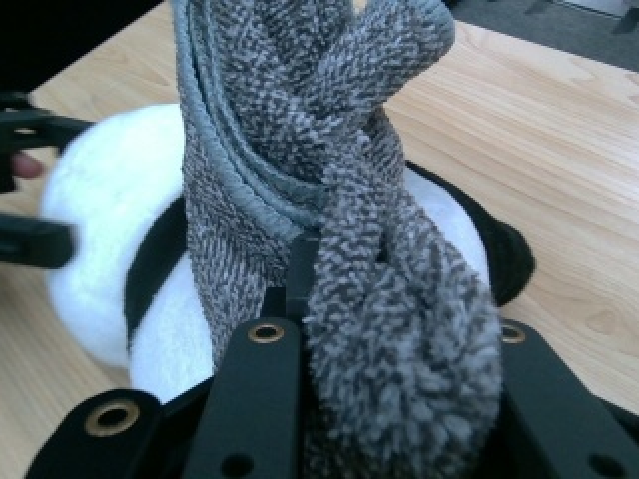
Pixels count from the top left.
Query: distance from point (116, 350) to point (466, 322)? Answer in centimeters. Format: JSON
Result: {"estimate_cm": 18.5}
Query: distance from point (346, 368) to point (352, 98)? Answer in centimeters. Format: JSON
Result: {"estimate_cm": 6.5}
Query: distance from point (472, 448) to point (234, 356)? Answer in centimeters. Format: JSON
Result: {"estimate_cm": 3.8}
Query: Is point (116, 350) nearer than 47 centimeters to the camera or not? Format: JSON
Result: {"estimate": true}
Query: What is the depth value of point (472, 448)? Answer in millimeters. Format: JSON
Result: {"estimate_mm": 60}
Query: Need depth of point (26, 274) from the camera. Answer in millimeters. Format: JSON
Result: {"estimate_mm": 307}
